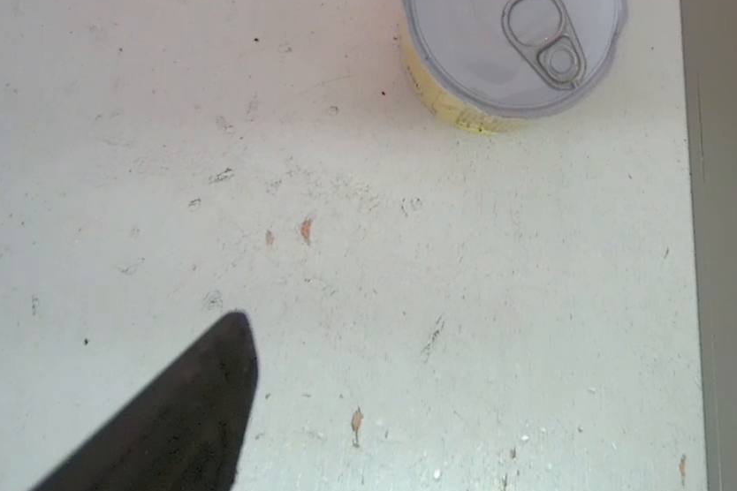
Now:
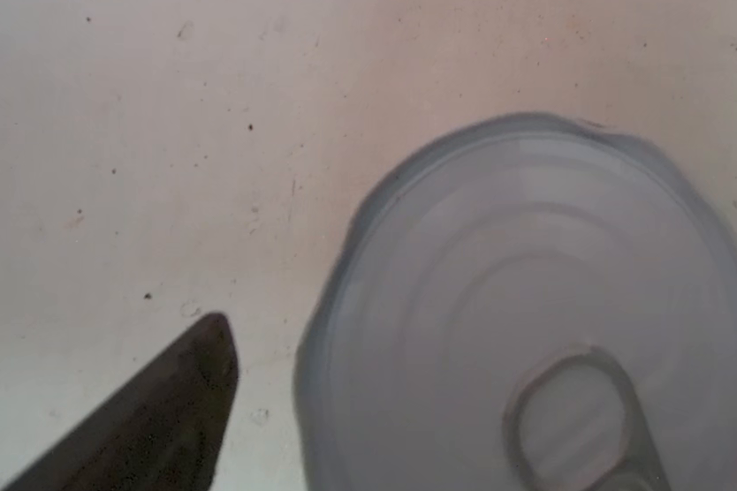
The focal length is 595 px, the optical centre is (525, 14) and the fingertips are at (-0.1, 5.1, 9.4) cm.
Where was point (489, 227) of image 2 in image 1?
out of view
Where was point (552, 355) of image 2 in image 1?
out of view
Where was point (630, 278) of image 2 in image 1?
out of view
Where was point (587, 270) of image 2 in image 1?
out of view
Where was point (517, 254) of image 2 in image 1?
out of view
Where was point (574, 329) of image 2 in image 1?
out of view
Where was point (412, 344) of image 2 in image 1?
out of view
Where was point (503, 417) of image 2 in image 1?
[502, 14]
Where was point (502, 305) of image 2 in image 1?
out of view
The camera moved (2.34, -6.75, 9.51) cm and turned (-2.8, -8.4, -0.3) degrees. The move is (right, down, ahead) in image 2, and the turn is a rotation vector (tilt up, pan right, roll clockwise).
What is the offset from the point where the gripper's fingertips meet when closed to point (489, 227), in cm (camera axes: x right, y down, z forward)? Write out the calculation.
In image 1: out of view, so can't triangulate
Estimated depth ≈ 9.6 cm
Right of the camera ≈ -0.6 cm
Down from the camera ≈ 3.2 cm
Offset = (right, down, depth) - fingertips = (-0.6, 3.2, 9.6) - (-0.1, 5.1, 9.4) = (-0.5, -1.9, 0.2) cm
Between the fingers? maybe
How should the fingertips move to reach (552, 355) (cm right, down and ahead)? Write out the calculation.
In image 1: out of view, so can't triangulate
Estimated depth ≈ 9.4 cm
Right of the camera ≈ 0.4 cm
Down from the camera ≈ 5.1 cm
Offset = (right, down, depth) - fingertips = (0.4, 5.1, 9.4) - (-0.1, 5.1, 9.4) = (0.5, 0.0, 0.0) cm
Between the fingers? yes
